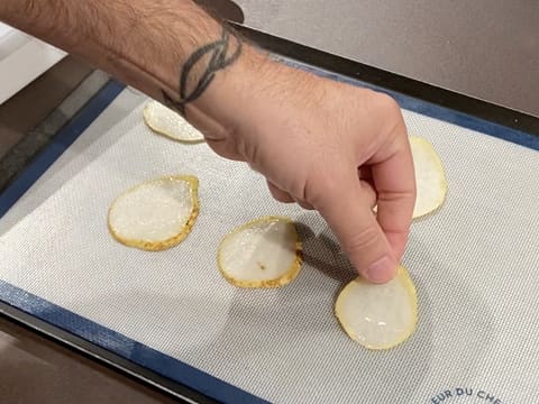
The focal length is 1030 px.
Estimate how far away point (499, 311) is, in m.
0.695
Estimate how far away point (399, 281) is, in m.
0.705
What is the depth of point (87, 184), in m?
0.792
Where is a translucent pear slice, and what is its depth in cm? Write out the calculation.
Pixel: (155, 212)
Edge pixels: (111, 233), (197, 193)
Size in the image = √((197 − 111)² + (233 − 193)²) = 95 px
True size ≈ 7.0 cm
Depth = focal length × true size ÷ size in the image = 1030 × 7.0 ÷ 95 = 75.9 cm
